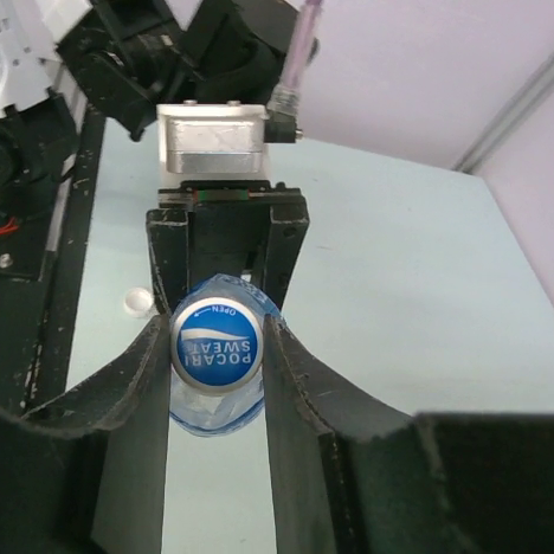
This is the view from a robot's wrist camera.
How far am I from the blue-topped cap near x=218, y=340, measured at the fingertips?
Around 1.5 cm, I'd say.
